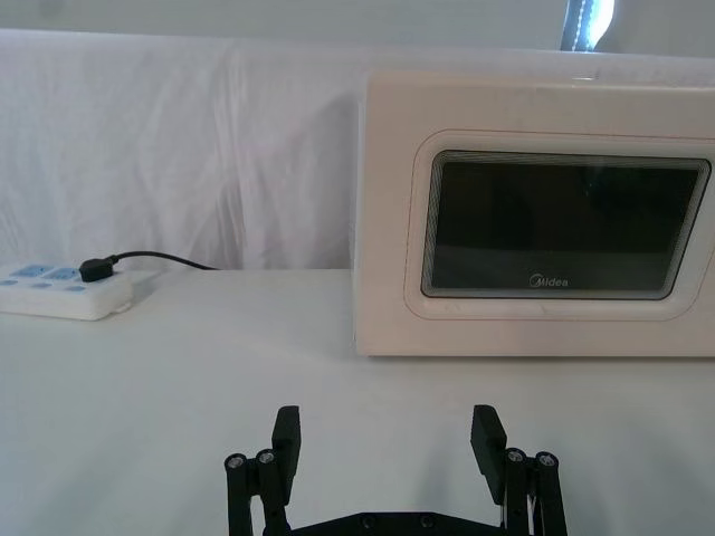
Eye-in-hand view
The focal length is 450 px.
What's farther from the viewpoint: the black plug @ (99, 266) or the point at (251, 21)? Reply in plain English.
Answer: When the black plug @ (99, 266) and the point at (251, 21) are compared by camera distance, the farther is the point at (251, 21).
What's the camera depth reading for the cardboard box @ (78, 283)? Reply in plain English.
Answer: This image doesn't seem to have a cardboard box in it.
